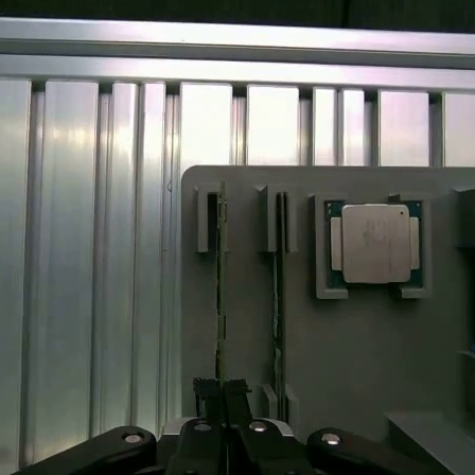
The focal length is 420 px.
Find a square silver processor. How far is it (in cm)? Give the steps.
Location: (376, 230)
Opposite edges: (376, 205), (376, 283)
Apparent span = 283 - 205 = 78 px
Actual span: about 4.2 cm
Distance = focal length * actual span / apparent span = 420 * 4.2 / 78 = 22.6 cm
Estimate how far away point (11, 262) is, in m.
0.240
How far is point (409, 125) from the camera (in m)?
0.249
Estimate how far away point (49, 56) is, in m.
0.246
